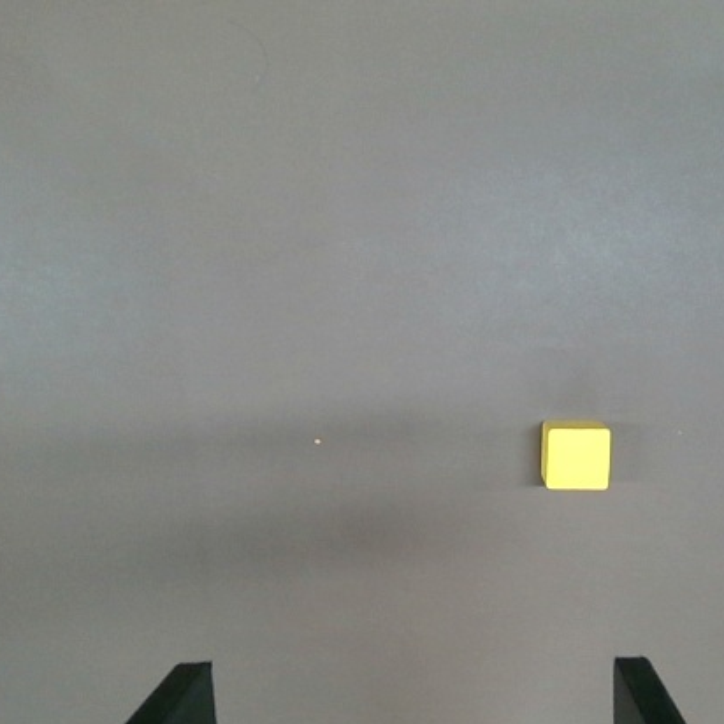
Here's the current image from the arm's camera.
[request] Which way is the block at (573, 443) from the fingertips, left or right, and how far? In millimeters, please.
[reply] 106mm right
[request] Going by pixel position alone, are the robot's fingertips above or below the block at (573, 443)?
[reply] below
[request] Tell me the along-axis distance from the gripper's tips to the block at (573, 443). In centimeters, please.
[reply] roughly 38.5cm
